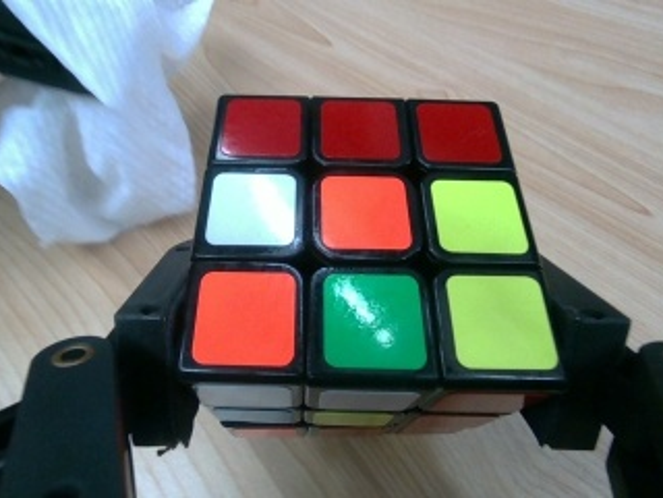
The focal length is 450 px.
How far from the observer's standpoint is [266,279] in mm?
61

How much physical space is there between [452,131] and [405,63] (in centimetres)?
18.5

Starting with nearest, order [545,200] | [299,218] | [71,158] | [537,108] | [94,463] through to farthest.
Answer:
[94,463], [299,218], [71,158], [545,200], [537,108]

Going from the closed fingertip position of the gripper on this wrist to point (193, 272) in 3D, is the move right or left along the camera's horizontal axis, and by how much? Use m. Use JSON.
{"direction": "left", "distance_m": 0.021}

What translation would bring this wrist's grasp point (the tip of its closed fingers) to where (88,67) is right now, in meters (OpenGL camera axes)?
(-0.079, 0.064, -0.025)

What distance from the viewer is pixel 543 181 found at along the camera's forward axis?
19.1 cm

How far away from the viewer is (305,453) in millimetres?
138

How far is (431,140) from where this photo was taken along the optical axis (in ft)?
0.244

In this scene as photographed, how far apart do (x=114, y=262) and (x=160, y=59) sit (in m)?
0.083

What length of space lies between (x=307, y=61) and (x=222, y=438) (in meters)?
0.198

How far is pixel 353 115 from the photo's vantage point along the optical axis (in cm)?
7.6

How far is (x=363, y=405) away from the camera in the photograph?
0.065m

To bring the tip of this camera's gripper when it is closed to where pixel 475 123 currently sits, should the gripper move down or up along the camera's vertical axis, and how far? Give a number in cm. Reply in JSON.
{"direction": "up", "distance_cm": 2.7}

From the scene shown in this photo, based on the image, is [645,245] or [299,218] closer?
[299,218]

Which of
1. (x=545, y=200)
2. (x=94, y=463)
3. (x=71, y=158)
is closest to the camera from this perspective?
(x=94, y=463)

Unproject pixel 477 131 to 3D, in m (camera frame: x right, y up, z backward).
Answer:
(0.024, 0.019, -0.076)

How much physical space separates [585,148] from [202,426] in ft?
0.622

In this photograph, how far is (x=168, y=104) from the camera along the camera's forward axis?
6.51 inches

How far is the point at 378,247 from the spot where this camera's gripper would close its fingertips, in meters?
0.049

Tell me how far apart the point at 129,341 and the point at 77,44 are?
117 millimetres

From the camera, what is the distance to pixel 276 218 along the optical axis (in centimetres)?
6.6

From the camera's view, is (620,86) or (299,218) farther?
(620,86)

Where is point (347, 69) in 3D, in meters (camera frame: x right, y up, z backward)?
(0.008, 0.096, -0.243)

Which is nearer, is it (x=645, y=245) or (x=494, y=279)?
(x=494, y=279)

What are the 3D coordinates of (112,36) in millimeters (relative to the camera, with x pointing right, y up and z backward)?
(-70, 68, -138)

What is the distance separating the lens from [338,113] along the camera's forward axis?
0.251 feet

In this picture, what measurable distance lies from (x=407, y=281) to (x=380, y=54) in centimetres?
21.7
